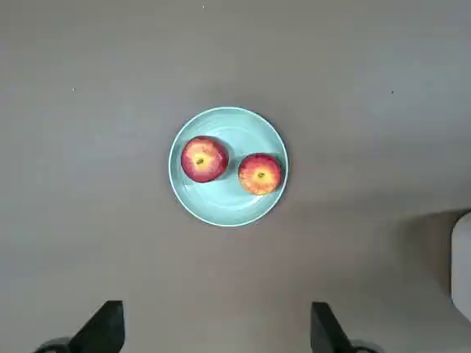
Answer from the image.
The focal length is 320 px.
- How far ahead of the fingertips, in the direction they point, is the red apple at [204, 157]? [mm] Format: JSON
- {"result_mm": 345}
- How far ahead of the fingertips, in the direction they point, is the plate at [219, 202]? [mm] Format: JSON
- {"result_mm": 410}
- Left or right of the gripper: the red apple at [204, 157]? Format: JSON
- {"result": "left"}
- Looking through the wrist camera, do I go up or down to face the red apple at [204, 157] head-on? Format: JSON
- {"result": "up"}
